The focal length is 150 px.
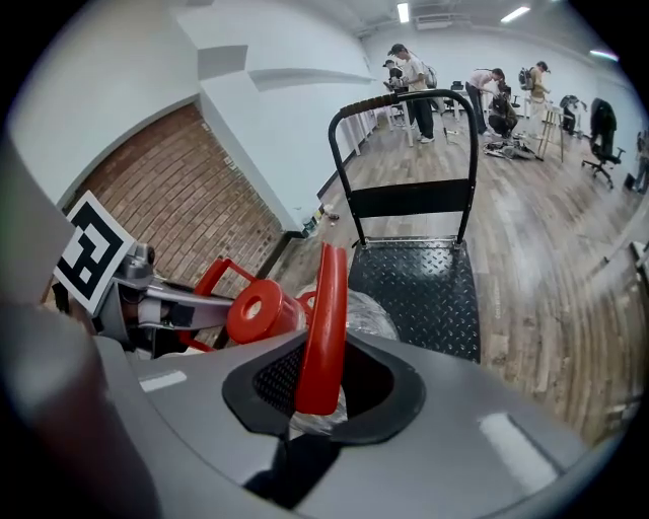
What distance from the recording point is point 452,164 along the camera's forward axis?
126.5 centimetres

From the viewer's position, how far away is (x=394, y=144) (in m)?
2.118

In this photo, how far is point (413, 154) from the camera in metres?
1.695

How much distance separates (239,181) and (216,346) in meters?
1.307

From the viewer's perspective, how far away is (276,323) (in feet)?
0.341

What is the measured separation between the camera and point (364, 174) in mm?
1773

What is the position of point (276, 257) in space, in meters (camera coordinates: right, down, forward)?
(-0.457, 0.015, 1.354)

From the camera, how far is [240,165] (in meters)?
0.938

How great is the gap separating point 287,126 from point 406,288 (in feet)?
5.683

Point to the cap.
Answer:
[259,309]

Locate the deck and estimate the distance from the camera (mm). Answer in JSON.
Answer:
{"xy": [421, 285], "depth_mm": 591}

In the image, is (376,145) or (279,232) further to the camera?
(376,145)

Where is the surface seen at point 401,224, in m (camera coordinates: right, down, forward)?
(0.556, -0.237, 1.057)

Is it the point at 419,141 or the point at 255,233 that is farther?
the point at 419,141

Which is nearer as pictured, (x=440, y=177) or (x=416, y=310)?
(x=416, y=310)

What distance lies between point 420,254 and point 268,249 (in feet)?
3.768

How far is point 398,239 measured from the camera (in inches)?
30.40

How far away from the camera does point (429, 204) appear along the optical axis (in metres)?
0.503

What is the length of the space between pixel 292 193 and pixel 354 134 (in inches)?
86.75
